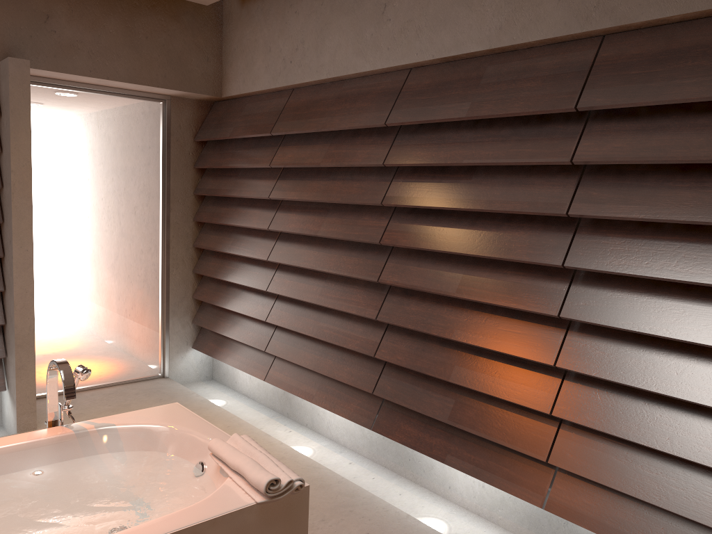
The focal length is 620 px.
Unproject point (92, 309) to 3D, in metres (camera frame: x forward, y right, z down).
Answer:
(4.10, -1.75, 0.28)

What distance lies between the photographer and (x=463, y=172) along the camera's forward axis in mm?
2707

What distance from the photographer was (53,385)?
223cm

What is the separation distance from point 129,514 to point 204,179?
9.73ft

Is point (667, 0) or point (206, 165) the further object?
point (206, 165)

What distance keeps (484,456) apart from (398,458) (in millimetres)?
698

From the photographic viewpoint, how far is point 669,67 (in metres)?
2.02

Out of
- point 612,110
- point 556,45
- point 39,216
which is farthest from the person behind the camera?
point 39,216

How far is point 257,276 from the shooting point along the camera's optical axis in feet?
12.8

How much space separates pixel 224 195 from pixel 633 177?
270 centimetres

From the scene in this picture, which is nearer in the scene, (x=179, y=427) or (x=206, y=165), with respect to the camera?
(x=179, y=427)

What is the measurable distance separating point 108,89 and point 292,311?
1.89 m

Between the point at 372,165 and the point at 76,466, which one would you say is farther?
the point at 372,165

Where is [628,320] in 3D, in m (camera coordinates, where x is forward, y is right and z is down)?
(2.11, 0.93, 0.18)

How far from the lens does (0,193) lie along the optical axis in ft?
11.2

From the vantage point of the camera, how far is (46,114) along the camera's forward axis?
3780 millimetres

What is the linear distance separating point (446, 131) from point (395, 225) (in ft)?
1.68

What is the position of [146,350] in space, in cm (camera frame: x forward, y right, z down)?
(438, -149, 60)

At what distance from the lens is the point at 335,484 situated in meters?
2.94

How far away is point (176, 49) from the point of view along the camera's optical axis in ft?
13.1

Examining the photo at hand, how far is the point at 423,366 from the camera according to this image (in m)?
2.84

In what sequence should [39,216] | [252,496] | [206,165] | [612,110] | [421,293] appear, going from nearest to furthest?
[252,496]
[612,110]
[421,293]
[39,216]
[206,165]

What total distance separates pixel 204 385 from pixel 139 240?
3.80 ft
